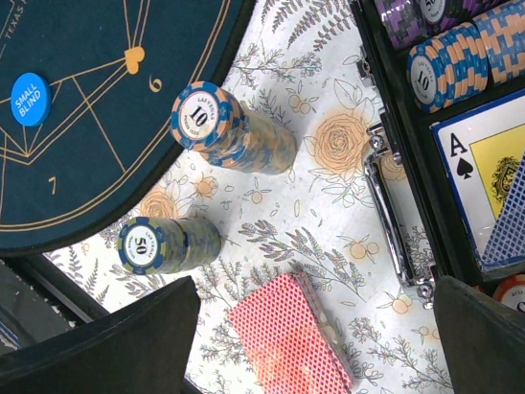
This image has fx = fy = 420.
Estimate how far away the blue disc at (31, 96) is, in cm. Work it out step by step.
Actual size ≈ 4.9 cm
Endpoints: (31, 73), (31, 126)
Size in the image = 126 − 73 = 53 px
Depth = focal length × actual size ÷ size in the image = 420 × 4.9 ÷ 53 = 38.8 cm
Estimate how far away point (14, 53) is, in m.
0.40
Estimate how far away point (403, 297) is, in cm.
28.3
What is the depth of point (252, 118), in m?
0.25
